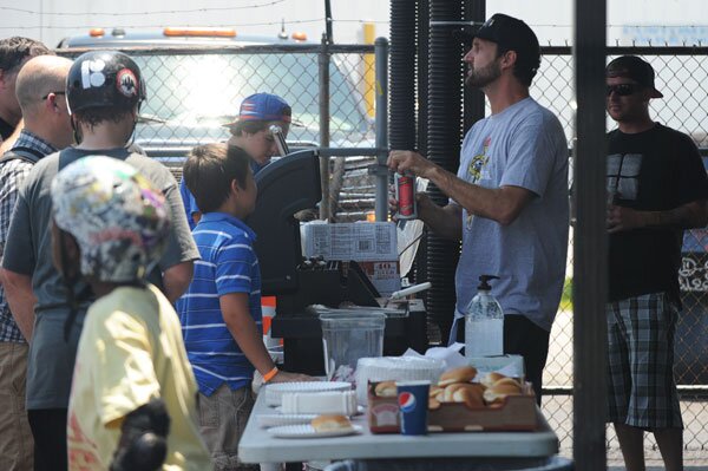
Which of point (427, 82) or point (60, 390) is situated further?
point (427, 82)

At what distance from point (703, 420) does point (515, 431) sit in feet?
32.8

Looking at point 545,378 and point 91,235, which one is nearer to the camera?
point 91,235

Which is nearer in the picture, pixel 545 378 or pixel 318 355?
pixel 318 355

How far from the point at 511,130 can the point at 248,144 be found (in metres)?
3.13

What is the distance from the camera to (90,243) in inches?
203

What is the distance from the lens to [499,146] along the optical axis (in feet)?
30.6

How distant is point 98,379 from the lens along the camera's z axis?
512 centimetres

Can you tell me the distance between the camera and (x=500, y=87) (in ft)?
31.7

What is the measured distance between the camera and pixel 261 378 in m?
9.19

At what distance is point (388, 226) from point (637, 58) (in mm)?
2148

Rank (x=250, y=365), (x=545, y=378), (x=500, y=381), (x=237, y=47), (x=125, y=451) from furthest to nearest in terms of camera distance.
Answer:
(x=545, y=378) > (x=237, y=47) > (x=250, y=365) > (x=500, y=381) > (x=125, y=451)

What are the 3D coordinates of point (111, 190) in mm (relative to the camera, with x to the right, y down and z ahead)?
(-511, -95, 5121)

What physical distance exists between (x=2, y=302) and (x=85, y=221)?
11.8 feet

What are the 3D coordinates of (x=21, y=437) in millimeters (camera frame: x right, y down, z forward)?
(-1166, 708, 8531)

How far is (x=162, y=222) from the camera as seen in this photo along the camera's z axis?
5246mm

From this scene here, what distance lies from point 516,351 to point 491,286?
26 centimetres

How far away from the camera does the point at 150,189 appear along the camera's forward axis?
5.30 m

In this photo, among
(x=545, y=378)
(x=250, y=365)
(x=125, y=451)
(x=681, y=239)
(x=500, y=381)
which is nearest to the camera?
(x=125, y=451)

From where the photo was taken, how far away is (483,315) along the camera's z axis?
325 inches

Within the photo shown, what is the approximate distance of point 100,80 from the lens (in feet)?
23.5

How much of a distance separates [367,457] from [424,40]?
7358 mm

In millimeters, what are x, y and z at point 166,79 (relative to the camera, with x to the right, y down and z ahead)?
(-1372, -1143, 17828)
